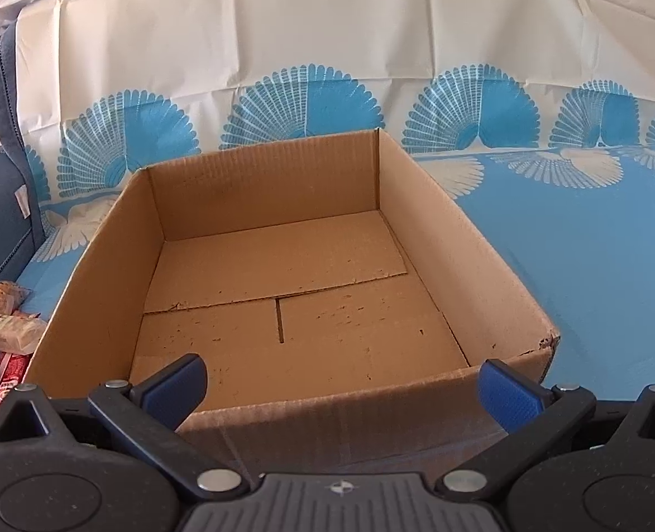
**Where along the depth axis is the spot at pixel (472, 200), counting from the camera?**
About 0.564 meters from the camera.

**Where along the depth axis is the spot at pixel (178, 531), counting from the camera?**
About 0.046 meters from the camera.

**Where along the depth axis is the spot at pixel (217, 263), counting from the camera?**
About 0.445 meters from the camera.

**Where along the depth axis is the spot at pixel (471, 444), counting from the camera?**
About 0.181 meters from the camera.

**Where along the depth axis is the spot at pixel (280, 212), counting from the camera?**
About 0.486 meters from the camera.

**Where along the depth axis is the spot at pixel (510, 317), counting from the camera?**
About 0.224 meters from the camera.

